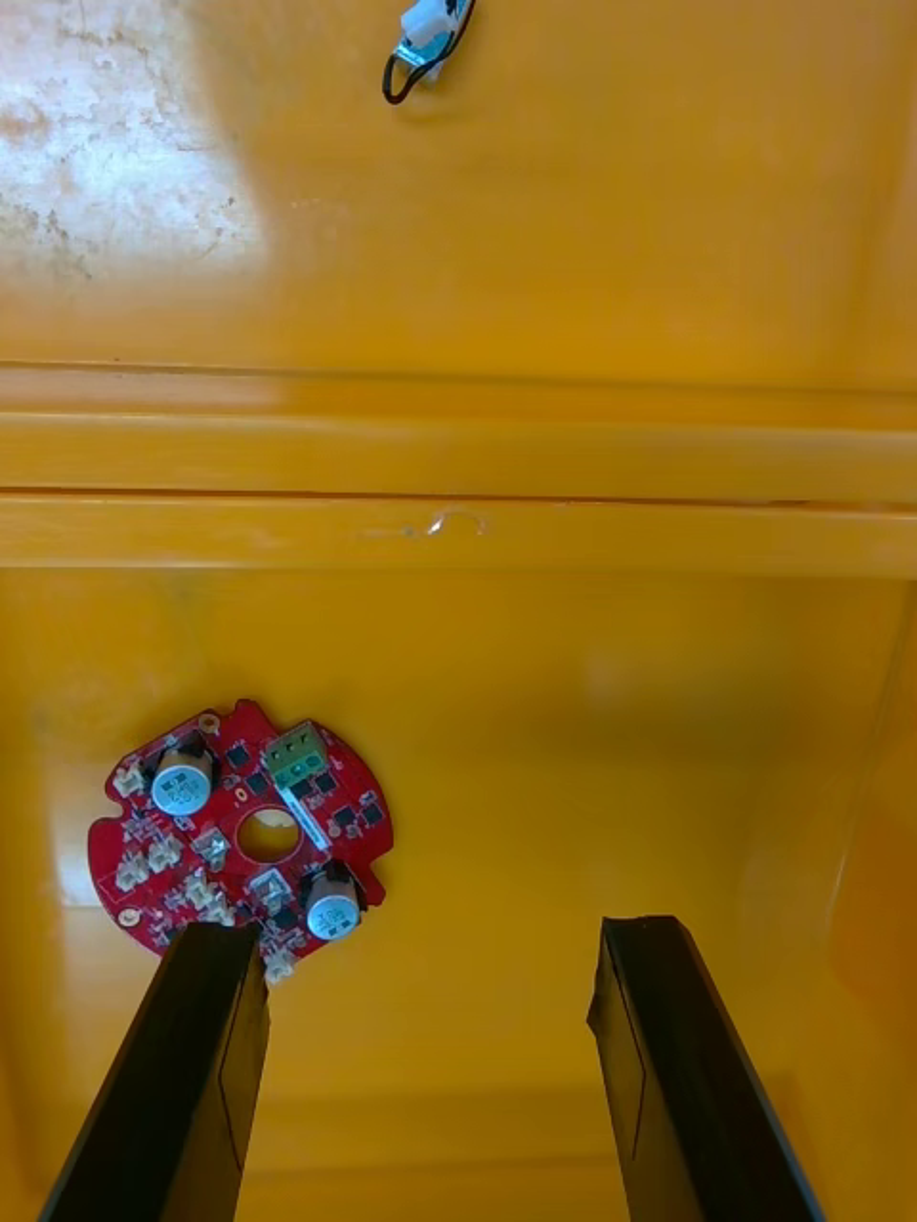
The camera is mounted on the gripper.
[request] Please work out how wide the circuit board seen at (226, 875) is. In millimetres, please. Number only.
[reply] 91
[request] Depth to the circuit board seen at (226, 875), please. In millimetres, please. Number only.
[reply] 235
